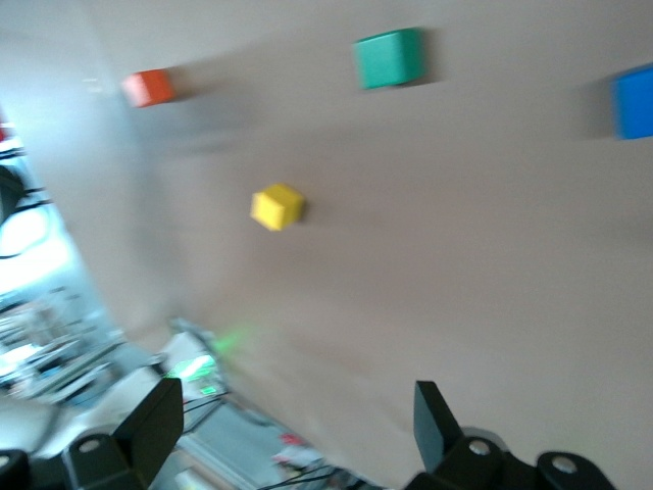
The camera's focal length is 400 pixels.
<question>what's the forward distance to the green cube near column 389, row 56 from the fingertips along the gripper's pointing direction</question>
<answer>Roughly 25.1cm.</answer>
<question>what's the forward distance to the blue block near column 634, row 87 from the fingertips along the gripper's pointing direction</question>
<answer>Roughly 14.1cm.</answer>
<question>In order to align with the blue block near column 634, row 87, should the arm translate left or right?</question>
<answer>Right, I think.</answer>
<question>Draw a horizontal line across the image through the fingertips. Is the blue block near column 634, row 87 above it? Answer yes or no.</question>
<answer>Yes.</answer>
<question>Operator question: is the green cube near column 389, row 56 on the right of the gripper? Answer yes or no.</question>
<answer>Yes.</answer>
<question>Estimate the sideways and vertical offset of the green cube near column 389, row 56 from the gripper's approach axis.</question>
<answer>You'd move 7.3cm to the right and 22.0cm up.</answer>
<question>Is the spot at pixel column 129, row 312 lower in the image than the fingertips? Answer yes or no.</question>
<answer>No.</answer>
